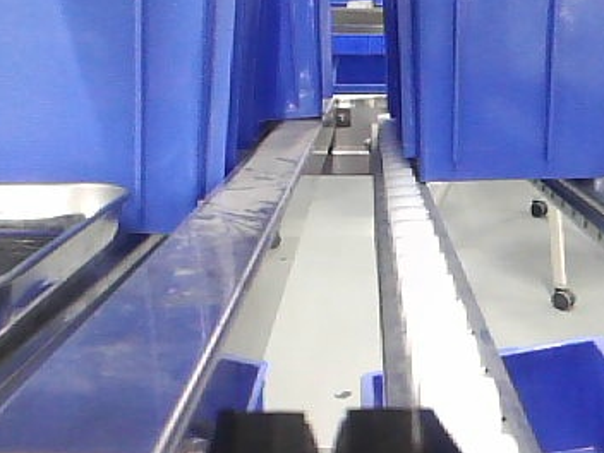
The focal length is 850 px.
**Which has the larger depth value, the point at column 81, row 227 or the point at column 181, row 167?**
point at column 181, row 167

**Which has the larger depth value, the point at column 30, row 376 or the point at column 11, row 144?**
point at column 11, row 144

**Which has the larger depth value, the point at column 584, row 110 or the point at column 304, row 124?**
point at column 304, row 124

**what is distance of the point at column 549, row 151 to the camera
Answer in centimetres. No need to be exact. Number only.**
59

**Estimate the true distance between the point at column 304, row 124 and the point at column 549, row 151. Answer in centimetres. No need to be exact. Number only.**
29

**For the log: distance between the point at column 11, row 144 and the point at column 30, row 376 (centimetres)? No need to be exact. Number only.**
21

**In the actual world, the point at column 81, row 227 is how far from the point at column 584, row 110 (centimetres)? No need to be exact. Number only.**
39

